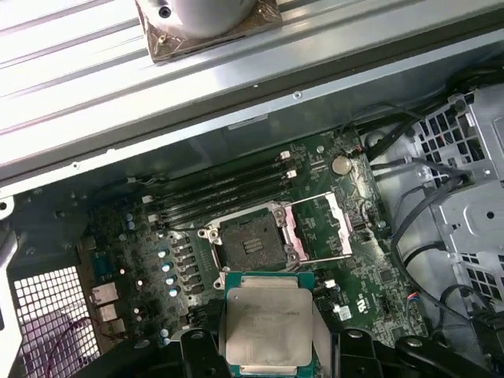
The physical width of the round coin battery comes out to 2.0 cm.
Of the two, the cpu and the round coin battery, the farther is the round coin battery.
As the crow flies, the round coin battery seen at x=340, y=164 to the cpu seen at x=268, y=323 is 21.2 cm.
